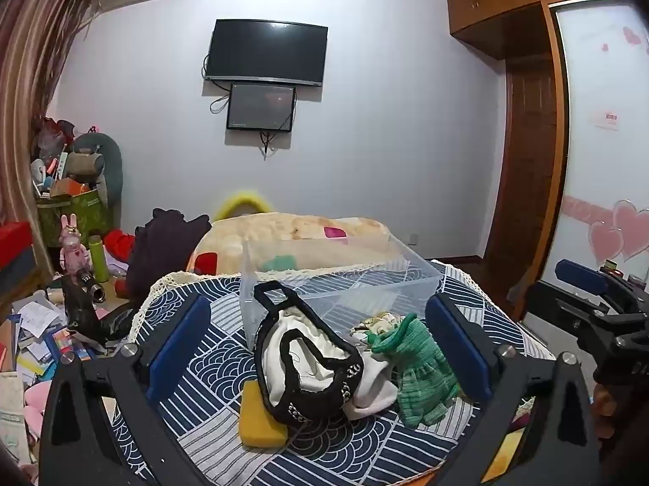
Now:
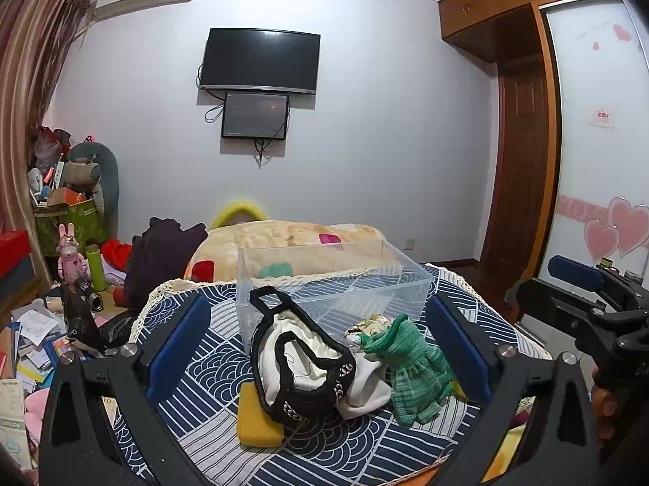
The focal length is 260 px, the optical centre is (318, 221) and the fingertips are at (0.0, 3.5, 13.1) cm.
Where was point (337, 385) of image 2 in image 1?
[345, 387]
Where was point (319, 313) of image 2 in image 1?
[324, 309]
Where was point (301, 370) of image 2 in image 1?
[306, 370]
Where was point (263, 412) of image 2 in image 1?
[267, 412]
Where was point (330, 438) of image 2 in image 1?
[334, 438]
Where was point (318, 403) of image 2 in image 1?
[324, 404]
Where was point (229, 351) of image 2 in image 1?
[232, 346]
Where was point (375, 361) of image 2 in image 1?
[382, 361]
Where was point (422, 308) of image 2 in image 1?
[425, 306]
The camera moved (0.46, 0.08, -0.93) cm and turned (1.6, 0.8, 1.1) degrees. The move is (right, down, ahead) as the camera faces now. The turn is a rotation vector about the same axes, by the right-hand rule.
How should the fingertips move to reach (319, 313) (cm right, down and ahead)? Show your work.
Match in image 1: (324, 309)
Lens distortion: small
Without the rotation = (324, 309) rotated by (-1.6, -0.8, -1.1) degrees = (322, 317)
Shift in y = 317 − 313 = 4 px, too small to triangulate
Depth ≈ 28.6 cm
Right of the camera ≈ 0.0 cm
Down from the camera ≈ 10.6 cm
From the fingertips = (right, down, depth) − fingertips = (0.0, 10.6, 28.6) − (0.0, 3.5, 13.1) = (0.0, 7.1, 15.5) cm
Between the fingers? no
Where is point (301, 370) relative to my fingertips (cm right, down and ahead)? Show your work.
Match in image 1: (306, 370)
Lens distortion: too large to triangulate
Depth ≈ 19.0 cm
Right of the camera ≈ -1.5 cm
Down from the camera ≈ 12.4 cm
From the fingertips = (right, down, depth) − fingertips = (-1.5, 12.4, 19.0) − (0.0, 3.5, 13.1) = (-1.5, 8.9, 5.9) cm
Between the fingers? no
